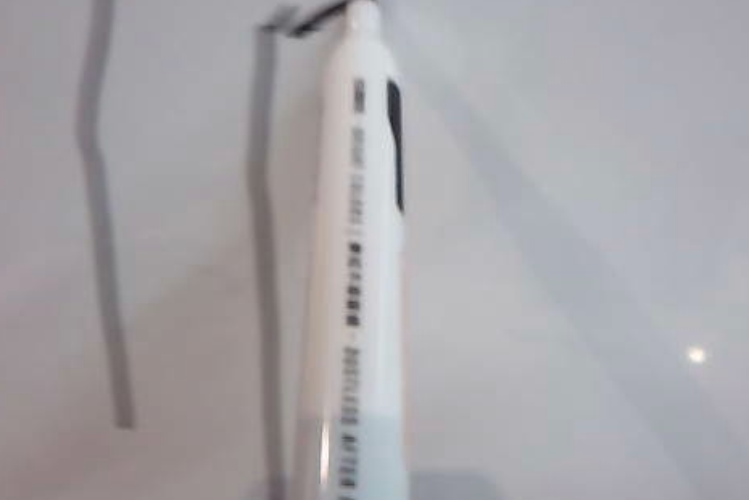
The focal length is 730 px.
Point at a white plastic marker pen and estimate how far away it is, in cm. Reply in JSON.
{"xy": [348, 494], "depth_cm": 8.4}
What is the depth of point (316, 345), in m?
0.090
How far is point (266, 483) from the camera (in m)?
0.206
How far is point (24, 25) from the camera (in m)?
0.170
